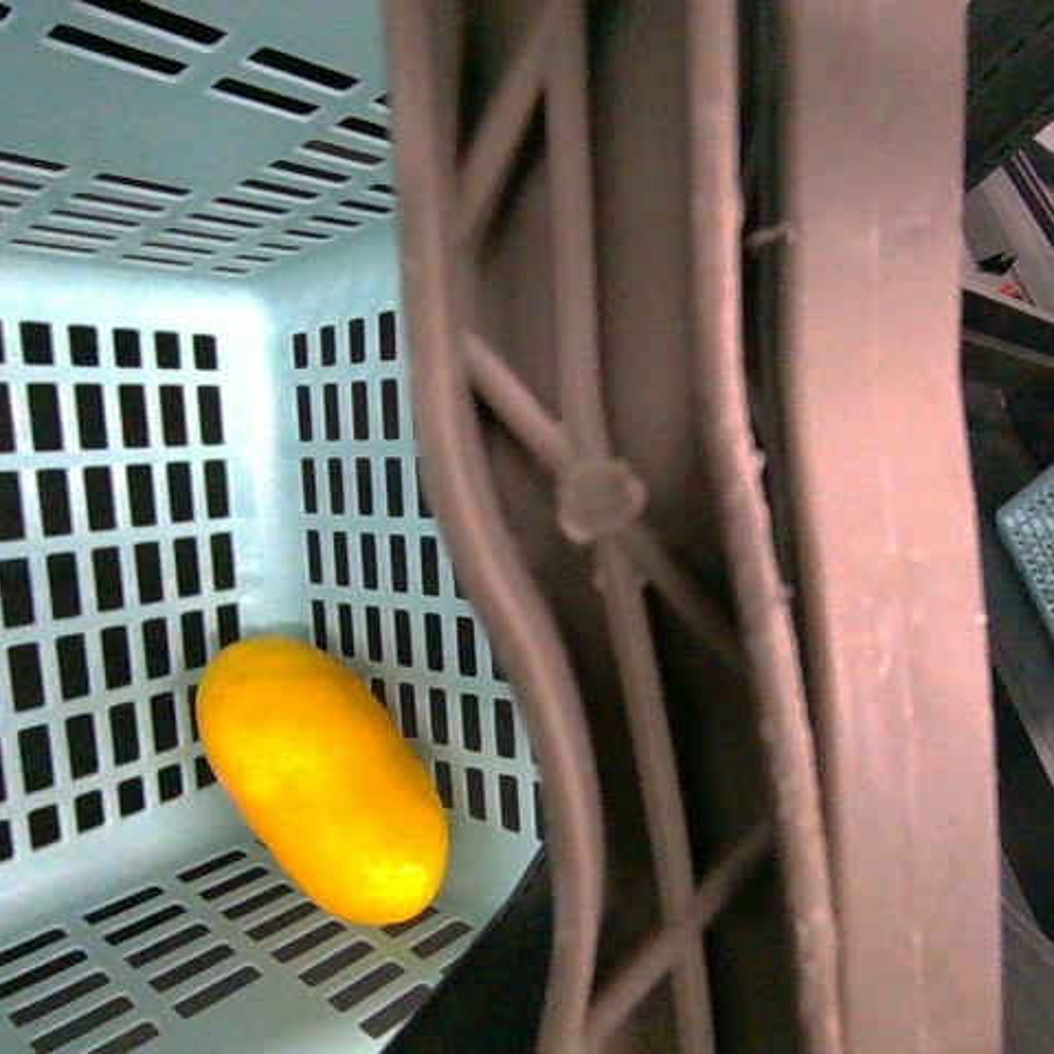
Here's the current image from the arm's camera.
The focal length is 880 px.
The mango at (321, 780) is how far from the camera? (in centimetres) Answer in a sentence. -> Seen from the camera, the mango at (321, 780) lies at a depth of 27.2 centimetres.
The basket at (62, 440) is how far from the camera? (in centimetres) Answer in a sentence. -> Seen from the camera, the basket at (62, 440) lies at a depth of 27.9 centimetres.
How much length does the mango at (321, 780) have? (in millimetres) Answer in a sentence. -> The longest measurement of the mango at (321, 780) is around 109 millimetres.
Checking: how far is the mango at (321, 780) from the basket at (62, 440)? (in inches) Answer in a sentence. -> The mango at (321, 780) and the basket at (62, 440) sit about 5.4 inches from each other.
